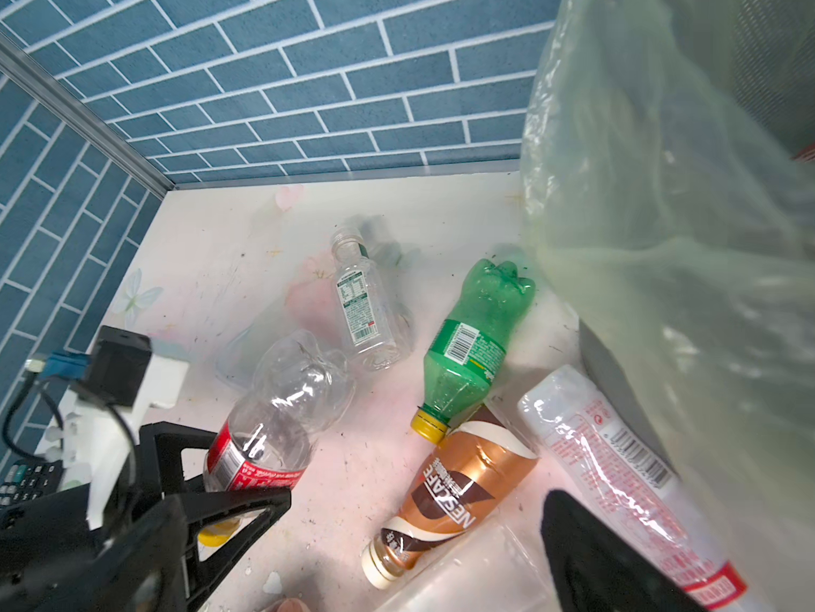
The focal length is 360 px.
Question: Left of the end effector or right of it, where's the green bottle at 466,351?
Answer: Right.

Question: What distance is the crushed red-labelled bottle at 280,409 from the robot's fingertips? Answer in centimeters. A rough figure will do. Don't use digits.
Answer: Fifteen centimetres.

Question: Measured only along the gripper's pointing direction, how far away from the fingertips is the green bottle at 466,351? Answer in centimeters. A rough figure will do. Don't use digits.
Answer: Nineteen centimetres.

